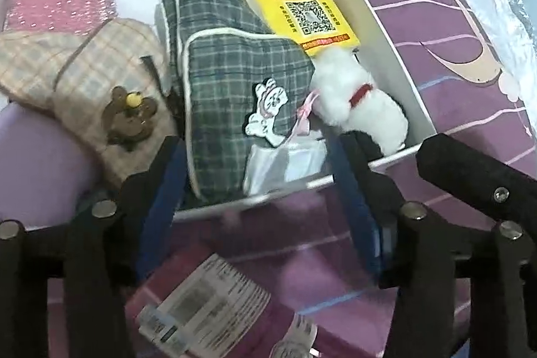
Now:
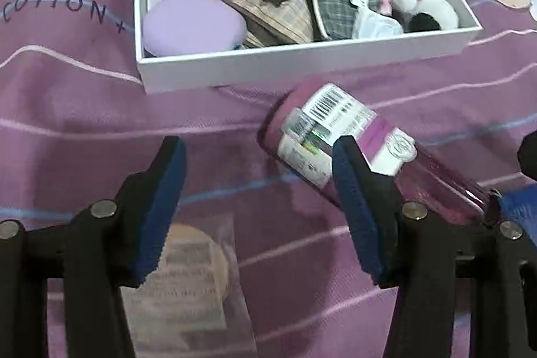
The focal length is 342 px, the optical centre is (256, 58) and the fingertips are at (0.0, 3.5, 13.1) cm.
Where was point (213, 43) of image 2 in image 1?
[43, 207]
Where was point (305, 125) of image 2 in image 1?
[162, 326]
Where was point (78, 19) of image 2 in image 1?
out of view
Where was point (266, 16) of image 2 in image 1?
[115, 165]
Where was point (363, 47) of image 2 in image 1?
[258, 205]
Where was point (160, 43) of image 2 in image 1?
out of view
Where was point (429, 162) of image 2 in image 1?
out of view
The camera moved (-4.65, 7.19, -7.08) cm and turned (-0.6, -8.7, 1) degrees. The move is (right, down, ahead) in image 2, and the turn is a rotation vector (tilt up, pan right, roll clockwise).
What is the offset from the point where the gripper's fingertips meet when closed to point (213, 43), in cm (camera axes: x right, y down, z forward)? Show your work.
In image 1: (43, 207)
Lens distortion: too large to triangulate
Estimated depth: about 20.7 cm
Right of the camera = (x - centre x) * depth / focal length = (213 - 256) * 20.7 / 342 = -2.6 cm
Down from the camera = (y - centre y) * depth / focal length = (43 - 58) * 20.7 / 342 = -0.9 cm
From the fingertips = (right, down, depth) - fingertips = (-2.6, -0.9, 20.7) - (0.0, 3.5, 13.1) = (-2.6, -4.4, 7.6) cm
Between the fingers? no
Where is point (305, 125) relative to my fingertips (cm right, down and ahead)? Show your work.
In image 1: (162, 326)
Lens distortion: too large to triangulate
Estimated depth: about 17.9 cm
Right of the camera = (x - centre x) * depth / focal length = (305 - 256) * 17.9 / 342 = 2.6 cm
Down from the camera = (y - centre y) * depth / focal length = (125 - 58) * 17.9 / 342 = 3.5 cm
From the fingertips = (right, down, depth) - fingertips = (2.6, 3.5, 17.9) - (0.0, 3.5, 13.1) = (2.6, 0.0, 4.8) cm
Between the fingers? no
